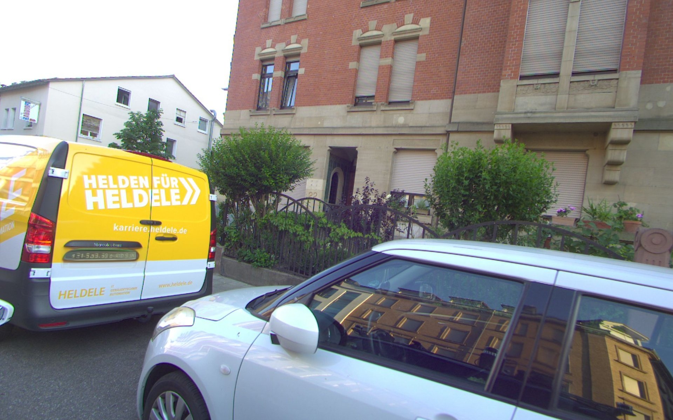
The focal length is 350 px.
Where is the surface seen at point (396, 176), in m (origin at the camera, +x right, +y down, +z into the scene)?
(1.97, -1.40, 11.68)

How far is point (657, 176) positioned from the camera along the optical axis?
26.0ft

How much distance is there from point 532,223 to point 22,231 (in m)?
5.03

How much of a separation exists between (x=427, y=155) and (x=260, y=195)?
6.58 m

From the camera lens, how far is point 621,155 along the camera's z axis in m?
7.83

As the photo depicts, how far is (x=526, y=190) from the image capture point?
4.37 metres

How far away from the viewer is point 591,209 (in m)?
8.42

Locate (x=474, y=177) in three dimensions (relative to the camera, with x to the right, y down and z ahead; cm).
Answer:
(177, -52, 450)

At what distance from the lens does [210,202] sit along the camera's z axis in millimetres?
4032

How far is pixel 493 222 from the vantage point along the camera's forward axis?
4.79 m

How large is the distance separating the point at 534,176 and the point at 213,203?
159 inches

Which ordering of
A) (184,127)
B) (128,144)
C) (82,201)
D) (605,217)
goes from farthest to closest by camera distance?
(184,127)
(128,144)
(605,217)
(82,201)

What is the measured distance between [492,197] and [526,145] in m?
0.79

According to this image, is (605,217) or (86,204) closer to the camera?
(86,204)

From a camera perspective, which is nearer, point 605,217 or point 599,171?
point 605,217

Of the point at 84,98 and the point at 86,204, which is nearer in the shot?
the point at 86,204

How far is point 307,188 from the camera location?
13252mm

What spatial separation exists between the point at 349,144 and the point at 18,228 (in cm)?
1052

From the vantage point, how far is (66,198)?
2830 millimetres

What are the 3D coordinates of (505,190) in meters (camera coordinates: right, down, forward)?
(2.08, -0.34, 4.29)

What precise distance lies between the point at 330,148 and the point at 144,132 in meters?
20.4

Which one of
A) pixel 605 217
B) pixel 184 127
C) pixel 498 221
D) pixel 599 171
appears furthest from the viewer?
pixel 184 127

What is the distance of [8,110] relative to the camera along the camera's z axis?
28.5 meters
